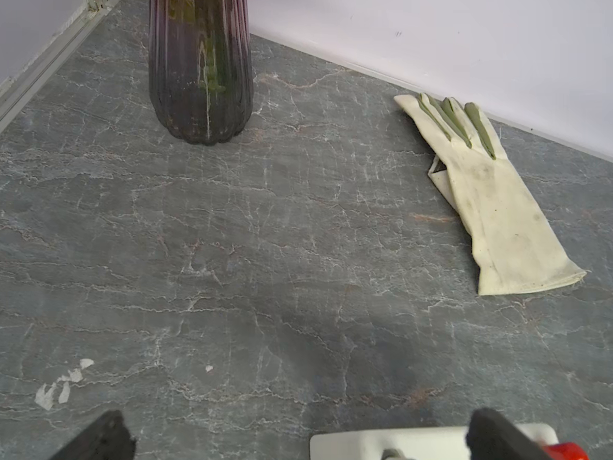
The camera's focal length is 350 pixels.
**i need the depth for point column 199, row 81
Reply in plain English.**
Maybe 30.8 cm.

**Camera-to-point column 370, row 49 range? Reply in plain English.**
Roughly 47.9 cm from the viewpoint.

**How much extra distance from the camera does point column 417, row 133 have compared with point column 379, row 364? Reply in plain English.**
Estimated 14.7 cm.

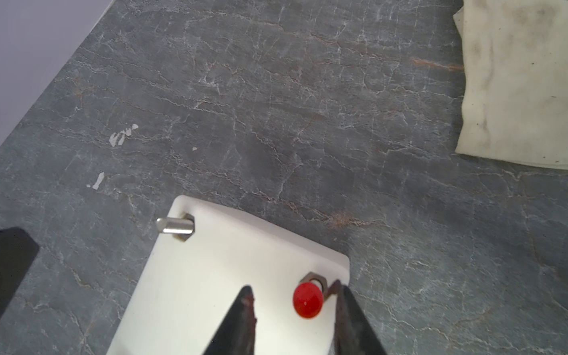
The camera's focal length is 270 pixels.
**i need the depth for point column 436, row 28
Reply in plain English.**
Maybe 26.1 cm.

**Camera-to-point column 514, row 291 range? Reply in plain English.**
Roughly 20.8 cm from the viewpoint.

